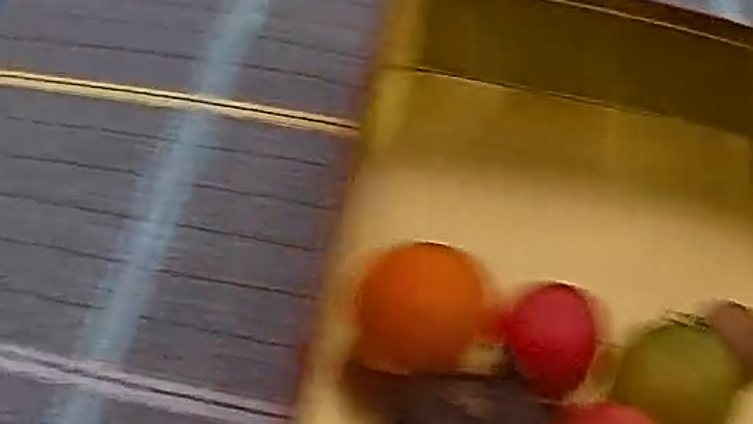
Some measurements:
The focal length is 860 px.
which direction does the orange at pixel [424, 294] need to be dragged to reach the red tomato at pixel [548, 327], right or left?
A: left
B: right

B

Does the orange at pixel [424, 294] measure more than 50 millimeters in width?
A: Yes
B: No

B

